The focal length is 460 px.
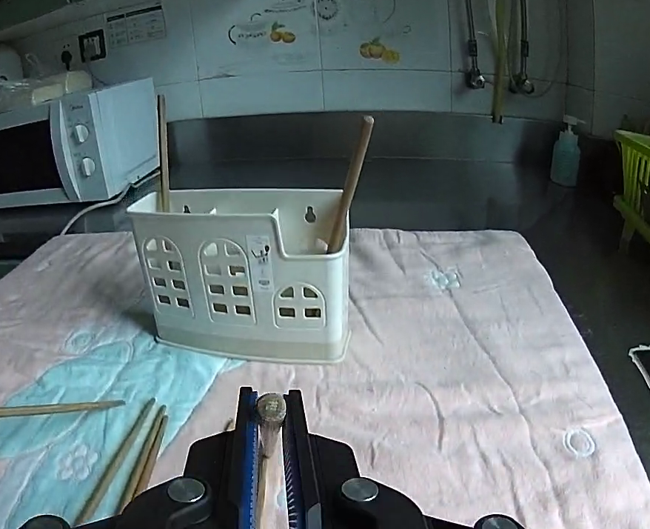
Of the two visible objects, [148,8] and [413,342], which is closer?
[413,342]

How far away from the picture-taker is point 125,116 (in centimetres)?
93.2

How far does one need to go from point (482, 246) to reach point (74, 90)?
104.5 cm

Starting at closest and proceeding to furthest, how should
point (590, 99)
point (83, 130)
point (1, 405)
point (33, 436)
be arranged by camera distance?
1. point (33, 436)
2. point (1, 405)
3. point (83, 130)
4. point (590, 99)

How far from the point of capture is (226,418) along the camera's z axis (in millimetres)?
348

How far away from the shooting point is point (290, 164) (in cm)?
111.2

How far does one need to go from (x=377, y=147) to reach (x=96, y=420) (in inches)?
38.54

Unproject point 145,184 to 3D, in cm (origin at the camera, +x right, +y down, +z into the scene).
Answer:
(-42.7, -19.6, 102.8)

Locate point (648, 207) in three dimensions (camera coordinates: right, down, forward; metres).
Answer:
(0.506, -0.094, 0.573)

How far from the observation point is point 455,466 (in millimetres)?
296

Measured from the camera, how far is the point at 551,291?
510mm

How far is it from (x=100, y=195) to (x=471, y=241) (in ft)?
2.456

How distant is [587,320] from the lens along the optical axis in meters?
0.479

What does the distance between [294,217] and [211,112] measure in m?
0.876

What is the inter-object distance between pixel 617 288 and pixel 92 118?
978mm

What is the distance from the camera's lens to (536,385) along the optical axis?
0.363m

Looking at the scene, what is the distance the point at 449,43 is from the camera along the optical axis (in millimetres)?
1026

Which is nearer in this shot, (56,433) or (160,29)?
(56,433)

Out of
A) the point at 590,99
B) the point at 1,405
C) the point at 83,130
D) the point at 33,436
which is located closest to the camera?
the point at 33,436

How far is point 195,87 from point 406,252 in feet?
2.717

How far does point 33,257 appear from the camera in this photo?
64.7cm

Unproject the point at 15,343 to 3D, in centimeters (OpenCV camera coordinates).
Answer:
(-35.2, 8.8, 43.0)

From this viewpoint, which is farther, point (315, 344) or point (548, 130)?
point (548, 130)
